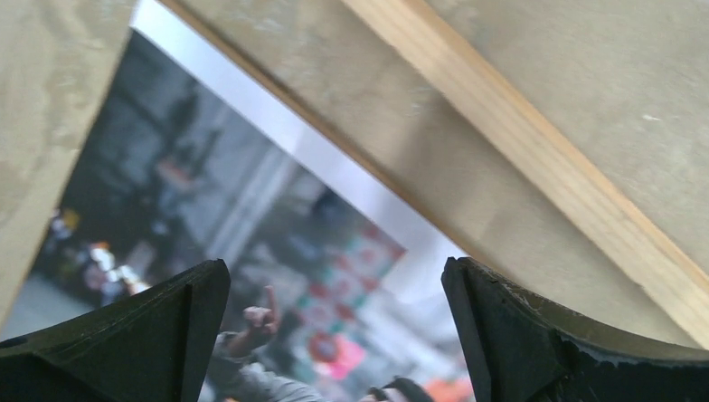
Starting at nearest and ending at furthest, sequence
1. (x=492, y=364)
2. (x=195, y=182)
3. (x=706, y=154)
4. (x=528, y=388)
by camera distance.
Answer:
(x=528, y=388), (x=492, y=364), (x=706, y=154), (x=195, y=182)

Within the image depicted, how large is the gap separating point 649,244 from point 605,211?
22 mm

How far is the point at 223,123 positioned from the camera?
185mm

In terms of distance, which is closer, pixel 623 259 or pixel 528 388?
pixel 528 388

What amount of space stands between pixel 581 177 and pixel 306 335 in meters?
0.15

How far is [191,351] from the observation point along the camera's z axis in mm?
117

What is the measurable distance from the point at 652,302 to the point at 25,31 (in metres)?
0.33

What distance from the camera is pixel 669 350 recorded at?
0.06 m

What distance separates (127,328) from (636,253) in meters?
0.18

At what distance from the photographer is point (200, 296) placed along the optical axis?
0.405 ft

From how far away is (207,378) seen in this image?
233 mm

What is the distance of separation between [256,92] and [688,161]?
0.18 m

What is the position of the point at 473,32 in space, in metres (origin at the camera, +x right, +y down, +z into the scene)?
(0.047, -0.066, 0.152)

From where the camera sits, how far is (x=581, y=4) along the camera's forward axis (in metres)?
0.14

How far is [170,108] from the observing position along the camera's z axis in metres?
0.19

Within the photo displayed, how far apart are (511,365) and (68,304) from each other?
266 millimetres

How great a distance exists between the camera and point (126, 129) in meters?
0.20

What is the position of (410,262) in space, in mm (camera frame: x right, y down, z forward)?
(26, 28, 181)

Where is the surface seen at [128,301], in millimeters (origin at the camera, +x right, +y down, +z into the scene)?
(-57, 26, 99)

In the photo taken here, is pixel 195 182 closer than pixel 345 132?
No

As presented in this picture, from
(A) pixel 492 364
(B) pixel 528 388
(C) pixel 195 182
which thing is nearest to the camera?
(B) pixel 528 388

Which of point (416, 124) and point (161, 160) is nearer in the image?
point (416, 124)

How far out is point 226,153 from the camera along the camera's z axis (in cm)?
18.8
